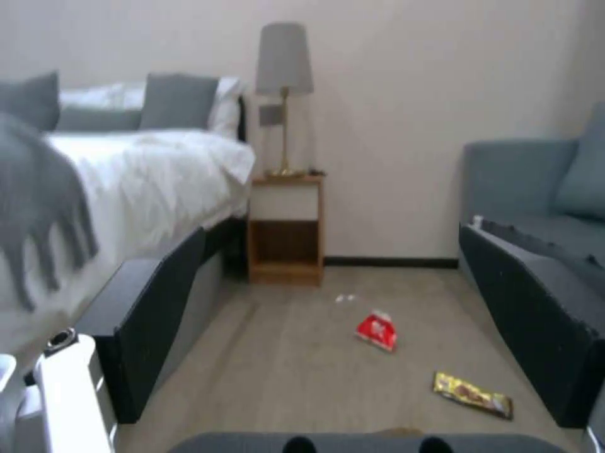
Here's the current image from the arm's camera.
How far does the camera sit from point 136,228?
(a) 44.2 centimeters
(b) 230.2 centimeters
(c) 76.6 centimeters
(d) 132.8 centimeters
(c) 76.6 centimeters

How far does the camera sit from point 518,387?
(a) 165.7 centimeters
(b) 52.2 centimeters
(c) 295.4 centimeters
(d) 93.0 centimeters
(d) 93.0 centimeters

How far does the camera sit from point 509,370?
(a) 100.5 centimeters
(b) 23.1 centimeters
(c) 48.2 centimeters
(a) 100.5 centimeters

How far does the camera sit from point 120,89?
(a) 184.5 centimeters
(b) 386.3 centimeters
(a) 184.5 centimeters

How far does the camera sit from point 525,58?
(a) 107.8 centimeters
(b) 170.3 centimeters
(b) 170.3 centimeters

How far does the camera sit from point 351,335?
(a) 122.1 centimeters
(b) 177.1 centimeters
(a) 122.1 centimeters

